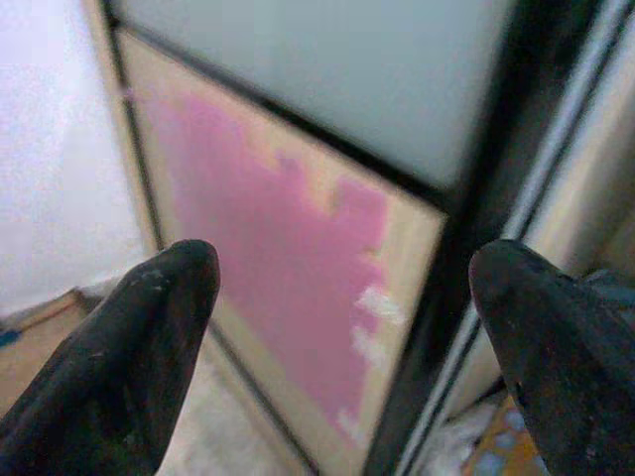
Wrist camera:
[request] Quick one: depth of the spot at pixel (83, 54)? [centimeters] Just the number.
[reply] 77.2
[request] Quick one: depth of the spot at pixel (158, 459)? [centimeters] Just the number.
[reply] 6.9
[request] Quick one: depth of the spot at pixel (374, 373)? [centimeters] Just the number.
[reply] 43.5
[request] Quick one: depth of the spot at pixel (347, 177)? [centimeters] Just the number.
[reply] 34.7
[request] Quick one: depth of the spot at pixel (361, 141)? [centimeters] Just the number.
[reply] 32.7
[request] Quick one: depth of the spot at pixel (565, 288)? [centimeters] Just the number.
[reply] 6.9
